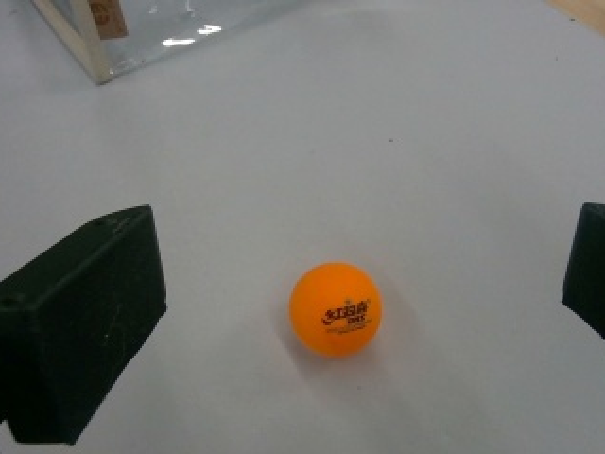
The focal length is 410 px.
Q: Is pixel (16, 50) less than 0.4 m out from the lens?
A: yes
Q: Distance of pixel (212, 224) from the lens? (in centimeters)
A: 22.6 cm
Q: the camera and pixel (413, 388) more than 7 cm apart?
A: yes
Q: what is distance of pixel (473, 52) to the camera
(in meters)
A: 0.294 m
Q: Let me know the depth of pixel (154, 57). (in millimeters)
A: 305 mm
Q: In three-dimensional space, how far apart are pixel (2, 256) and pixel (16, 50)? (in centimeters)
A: 18.0 cm
